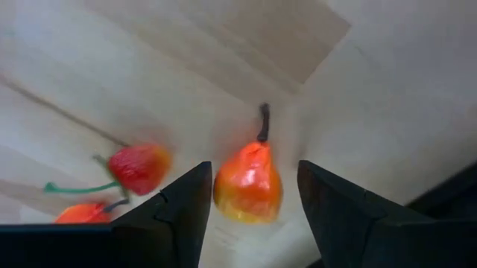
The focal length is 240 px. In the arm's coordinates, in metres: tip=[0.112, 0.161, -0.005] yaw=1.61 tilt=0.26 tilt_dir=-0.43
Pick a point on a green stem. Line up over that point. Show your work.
Green stem: at (50, 188)
Spot straight below the gripper: (260, 174)
Gap right in the image ≈ -0.119 m
Gap up in the image ≈ -0.027 m
Image right, in the arm's axes = (cos(yaw), sin(yaw)) = (cos(1.61), sin(1.61)) = (-0.039, 0.999)
Image up, in the arm's axes = (-sin(yaw), cos(yaw)) = (-0.999, -0.039)
Move = gap right × image right + gap up × image up = -0.119 × (-0.039, 0.999) + (-0.027) × (-0.999, -0.039) = (0.032, -0.118) m
New position = tip + move = (0.112, 0.161) + (0.032, -0.118) = (0.144, 0.043) m
Distance to move = √(0.032² + (-0.118)²) = 0.122 m
Lined up to begin with (within 0.02 m)? 0.122 ≥ 0.02, so no
